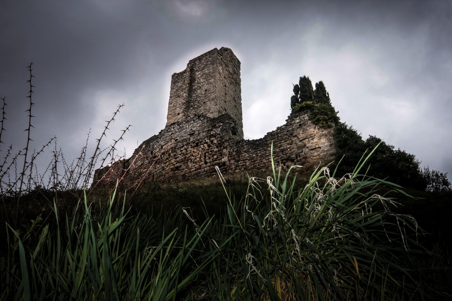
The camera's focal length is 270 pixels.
Query: I want to know how far the spiky plant stalk near x=28, y=135 is from the camera.
Result: 1.68 metres
